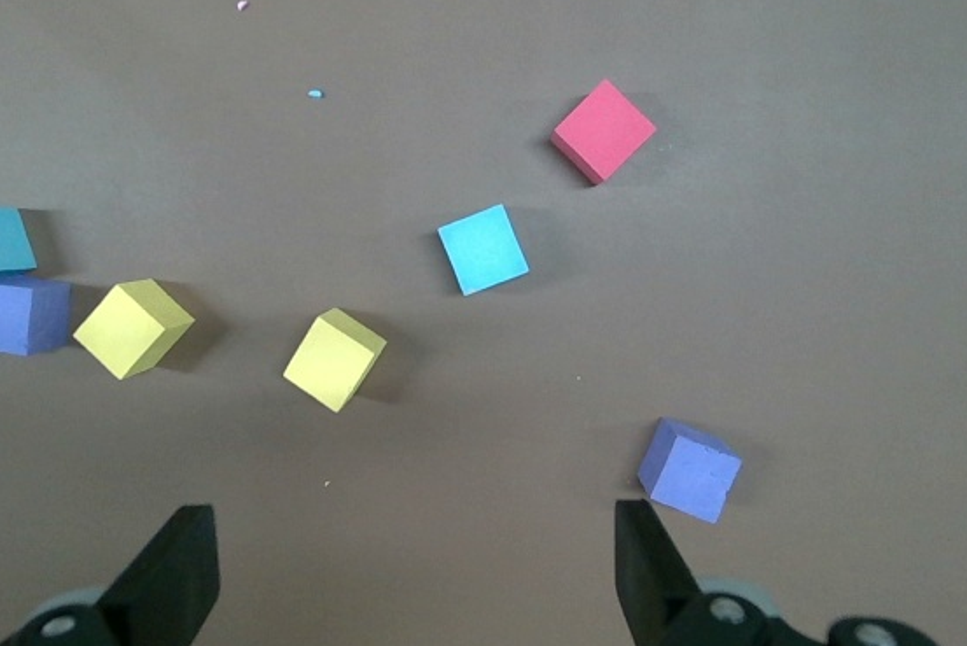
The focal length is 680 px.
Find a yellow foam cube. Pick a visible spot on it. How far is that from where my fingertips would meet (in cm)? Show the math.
Where the fingertips would meet: pixel (417, 510), depth ≈ 16.4 cm
Yellow foam cube: pixel (137, 321), depth ≈ 58.8 cm
Ahead = object depth − fingertip depth = 58.8 − 16.4 = 42.4 cm
Right of the fingertips ≈ -27.3 cm
Down from the fingertips ≈ -1.0 cm
Total distance = √(ahead² + right² + down²) = √(42.4² + (-27.3)² + (-1.0)²) = 50.4 cm
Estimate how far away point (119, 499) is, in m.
0.658
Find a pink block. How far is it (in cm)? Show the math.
Pixel: (604, 130)
Opposite edges: (573, 162), (631, 104)
Apparent size = √((631 − 573)² + (162 − 104)²) = 82 px
Physical size ≈ 6.5 cm
Depth = focal length × physical size ÷ apparent size = 680 × 6.5 ÷ 82 = 53.9 cm
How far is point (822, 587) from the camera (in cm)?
61.3
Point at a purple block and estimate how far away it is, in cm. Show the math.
Pixel: (689, 470)
Opposite edges: (648, 452), (730, 487)
Apparent size = √((730 − 648)² + (487 − 452)²) = 89 px
Physical size ≈ 7.2 cm
Depth = focal length × physical size ÷ apparent size = 680 × 7.2 ÷ 89 = 55.0 cm
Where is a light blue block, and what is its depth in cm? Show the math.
Pixel: (480, 242)
Opposite edges: (469, 215), (497, 283)
Apparent size = √((497 − 469)² + (283 − 215)²) = 74 px
Physical size ≈ 6.1 cm
Depth = focal length × physical size ÷ apparent size = 680 × 6.1 ÷ 74 = 56.1 cm
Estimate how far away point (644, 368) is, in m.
0.615
